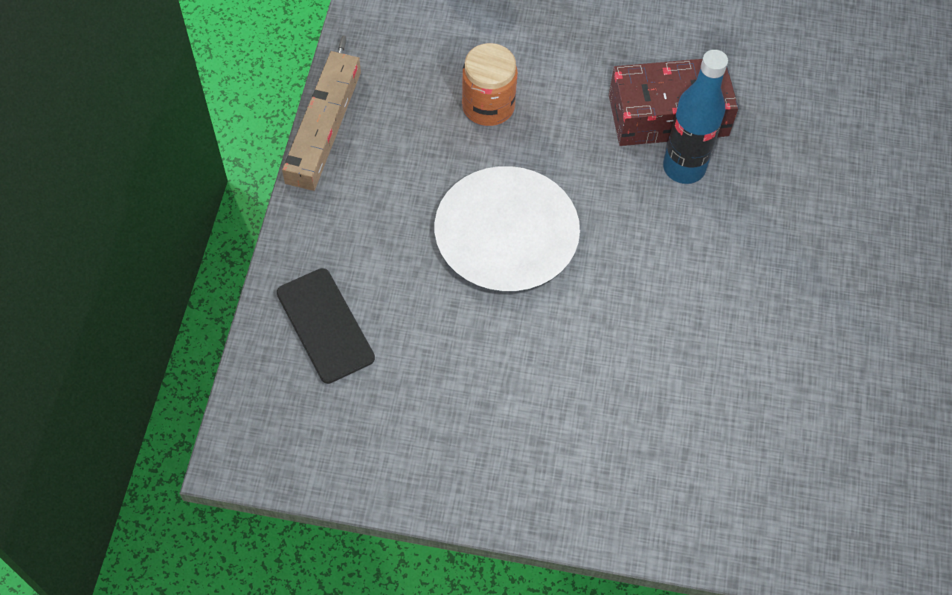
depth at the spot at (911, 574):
1.51m
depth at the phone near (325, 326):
1.64m
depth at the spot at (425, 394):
1.61m
